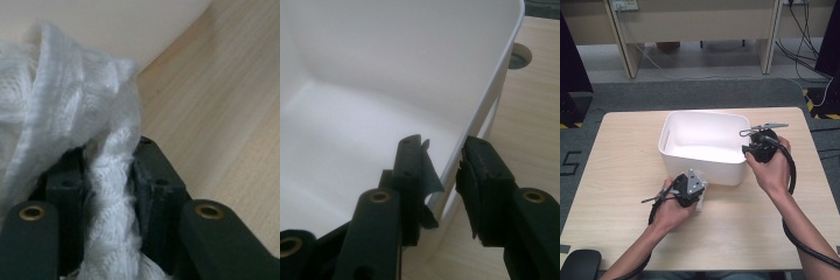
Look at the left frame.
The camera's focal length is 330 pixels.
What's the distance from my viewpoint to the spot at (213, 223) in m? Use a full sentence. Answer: Looking through the camera, the spot at (213, 223) is about 0.069 m away.
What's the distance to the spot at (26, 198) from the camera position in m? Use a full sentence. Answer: The distance between the camera and the spot at (26, 198) comes out to 0.086 m.
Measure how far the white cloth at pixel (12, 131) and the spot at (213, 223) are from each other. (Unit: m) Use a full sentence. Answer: Going straight from the white cloth at pixel (12, 131) to the spot at (213, 223) covers 0.048 m.
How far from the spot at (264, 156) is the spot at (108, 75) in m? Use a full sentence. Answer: The 3D distance between the spot at (108, 75) and the spot at (264, 156) comes to 0.085 m.
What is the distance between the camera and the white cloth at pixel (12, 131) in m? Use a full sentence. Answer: The white cloth at pixel (12, 131) lies at roughly 0.072 m from the camera.
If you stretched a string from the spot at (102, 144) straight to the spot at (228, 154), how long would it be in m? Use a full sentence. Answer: A string stretched from the spot at (102, 144) to the spot at (228, 154) would measure 0.073 m.
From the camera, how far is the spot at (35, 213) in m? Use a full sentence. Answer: Measured from the camera, the spot at (35, 213) is 0.070 m away.
